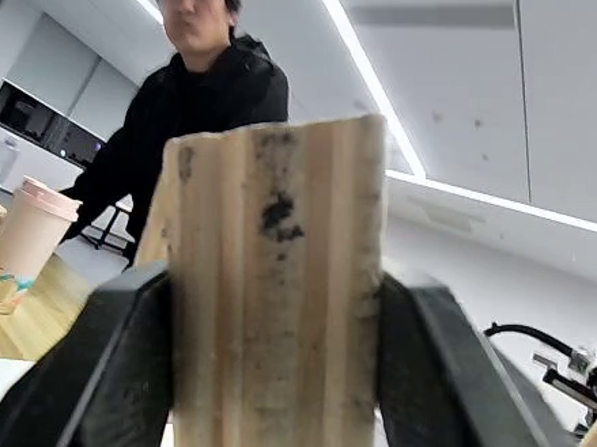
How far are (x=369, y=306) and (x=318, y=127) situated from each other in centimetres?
3.4

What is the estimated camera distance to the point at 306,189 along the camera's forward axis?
0.07 metres

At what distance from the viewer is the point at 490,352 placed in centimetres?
6.2

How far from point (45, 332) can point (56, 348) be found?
61.2cm

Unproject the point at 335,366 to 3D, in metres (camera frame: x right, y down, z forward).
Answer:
(0.007, 0.027, 0.080)

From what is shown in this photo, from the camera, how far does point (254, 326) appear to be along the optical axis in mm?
79

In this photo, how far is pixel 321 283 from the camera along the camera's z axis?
7.8 cm

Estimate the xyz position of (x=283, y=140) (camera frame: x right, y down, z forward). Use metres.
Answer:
(-0.003, -0.015, 0.076)

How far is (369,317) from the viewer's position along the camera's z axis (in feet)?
0.26

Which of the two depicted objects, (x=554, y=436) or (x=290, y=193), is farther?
(x=290, y=193)

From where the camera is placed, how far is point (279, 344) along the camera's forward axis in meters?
0.08

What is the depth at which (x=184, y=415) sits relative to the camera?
84 millimetres

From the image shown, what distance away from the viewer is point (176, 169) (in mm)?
78

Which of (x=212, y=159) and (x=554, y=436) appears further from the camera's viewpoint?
(x=212, y=159)

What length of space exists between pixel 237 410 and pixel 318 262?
0.03 metres

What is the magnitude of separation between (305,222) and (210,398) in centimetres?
4.1

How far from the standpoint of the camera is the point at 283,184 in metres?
0.07

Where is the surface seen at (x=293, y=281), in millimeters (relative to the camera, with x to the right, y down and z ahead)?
(-1, 11, 77)

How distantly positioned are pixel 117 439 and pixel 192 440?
28mm

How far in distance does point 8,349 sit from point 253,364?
525 mm

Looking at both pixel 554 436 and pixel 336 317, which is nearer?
pixel 554 436
